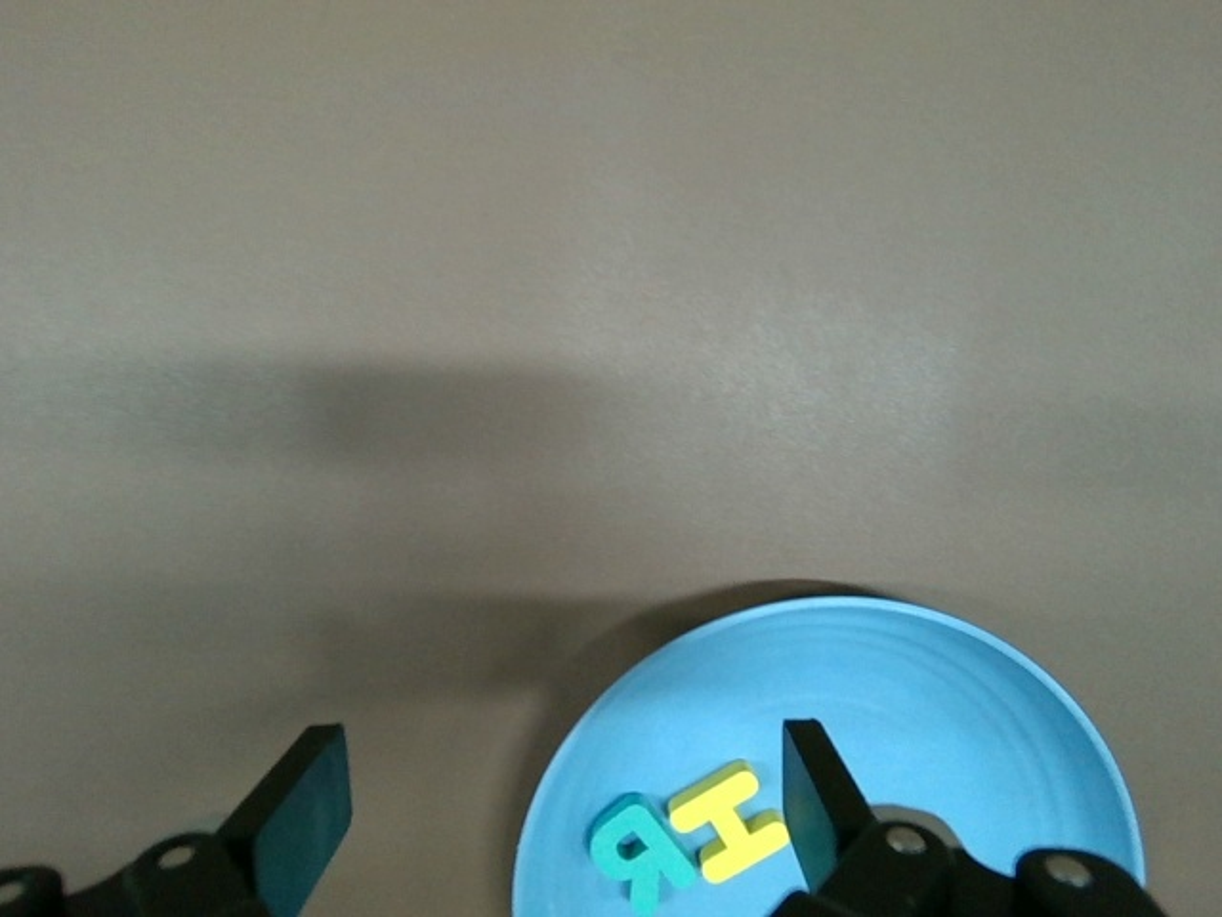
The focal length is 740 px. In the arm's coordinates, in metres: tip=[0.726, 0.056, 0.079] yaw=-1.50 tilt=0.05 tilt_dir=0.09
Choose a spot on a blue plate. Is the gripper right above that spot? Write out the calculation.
Blue plate: at (944, 721)
Going straight down, the gripper lands at: (580, 625)
Error right in the picture ≈ 0.120 m
Error up in the picture ≈ -0.033 m
Picture right, in the arm's axes = (cos(yaw), sin(yaw)) = (cos(-1.50), sin(-1.50)) = (0.071, -0.997)
Picture up, in the arm's axes = (-sin(yaw), cos(yaw)) = (0.997, 0.071)
Move = error right · picture right + error up · picture up = 0.120 · (0.071, -0.997) + (-0.033) · (0.997, 0.071) = (-0.024, -0.122) m
New position = tip + move = (0.726, 0.056) + (-0.024, -0.122) = (0.702, -0.066) m
Distance to move = √((-0.024)² + (-0.122)²) = 0.124 m
Lined up (within 0.02 m)? 0.124 ≥ 0.02, so no
